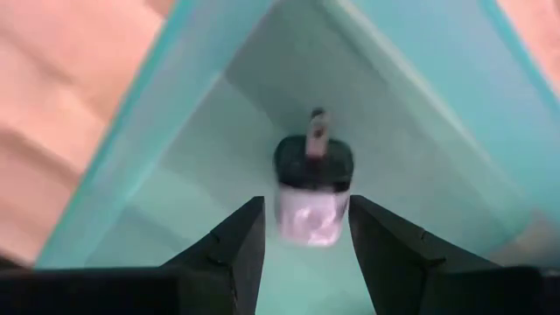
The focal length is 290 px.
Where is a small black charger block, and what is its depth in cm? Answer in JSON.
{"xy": [313, 157], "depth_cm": 11.4}
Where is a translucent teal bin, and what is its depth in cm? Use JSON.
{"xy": [416, 70], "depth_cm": 10.7}
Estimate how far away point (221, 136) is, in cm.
12.7
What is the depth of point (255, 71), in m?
0.110
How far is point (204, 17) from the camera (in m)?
0.102
